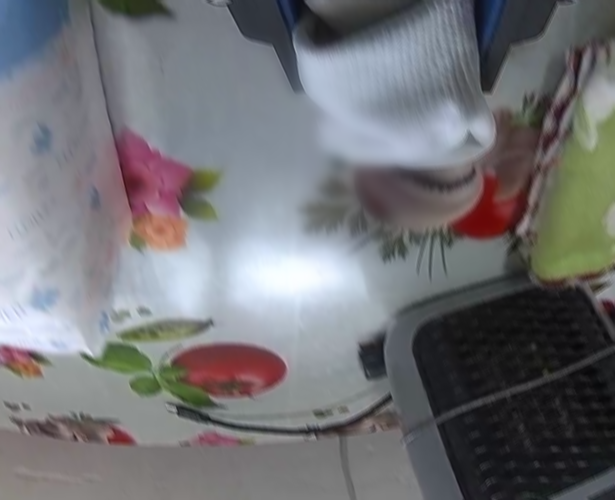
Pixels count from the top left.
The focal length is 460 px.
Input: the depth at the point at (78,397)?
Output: 0.281m.
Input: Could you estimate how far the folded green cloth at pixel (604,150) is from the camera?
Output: 0.125m.
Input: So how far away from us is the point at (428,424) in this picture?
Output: 0.182m.
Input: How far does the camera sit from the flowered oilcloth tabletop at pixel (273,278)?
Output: 0.206m.
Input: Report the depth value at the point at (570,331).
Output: 0.190m.
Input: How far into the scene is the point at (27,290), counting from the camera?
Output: 0.099m.
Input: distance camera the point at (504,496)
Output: 0.155m.
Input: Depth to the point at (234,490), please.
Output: 0.422m.
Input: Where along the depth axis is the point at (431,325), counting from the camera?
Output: 0.208m.
